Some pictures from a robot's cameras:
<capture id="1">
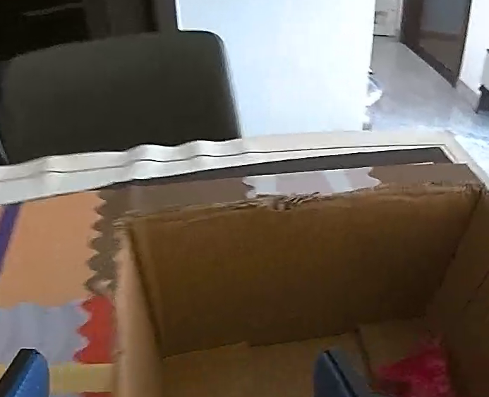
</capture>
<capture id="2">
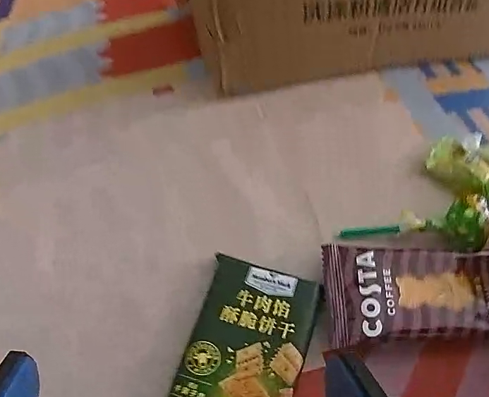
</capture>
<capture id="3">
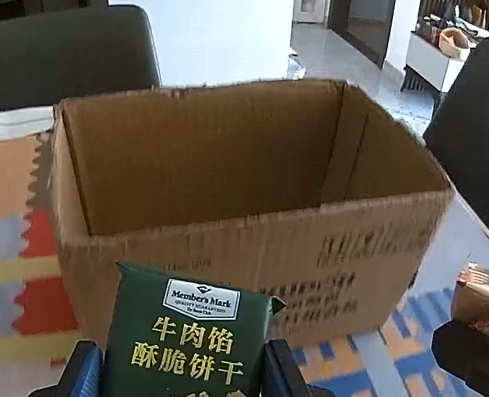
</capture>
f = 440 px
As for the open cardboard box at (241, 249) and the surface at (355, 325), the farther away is the surface at (355, 325).
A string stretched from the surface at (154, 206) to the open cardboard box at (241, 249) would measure 17.1 centimetres.
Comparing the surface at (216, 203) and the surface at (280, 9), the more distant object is the surface at (280, 9).
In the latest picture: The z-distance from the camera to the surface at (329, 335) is 31.6 centimetres.
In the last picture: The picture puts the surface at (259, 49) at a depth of 144.3 centimetres.
